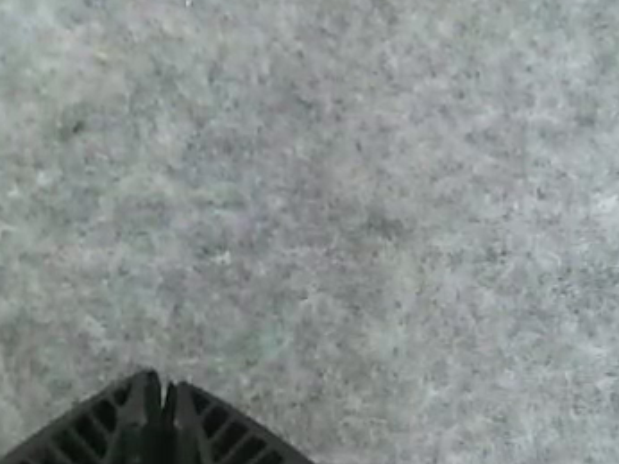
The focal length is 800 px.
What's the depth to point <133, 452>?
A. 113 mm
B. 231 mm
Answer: A.
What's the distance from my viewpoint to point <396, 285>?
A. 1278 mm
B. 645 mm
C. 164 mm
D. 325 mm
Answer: C.
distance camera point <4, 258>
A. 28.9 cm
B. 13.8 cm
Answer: B.
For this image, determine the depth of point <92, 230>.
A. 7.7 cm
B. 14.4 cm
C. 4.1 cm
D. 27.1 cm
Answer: B.
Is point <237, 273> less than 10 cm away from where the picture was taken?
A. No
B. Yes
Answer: A.
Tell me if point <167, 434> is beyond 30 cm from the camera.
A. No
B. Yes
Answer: A.
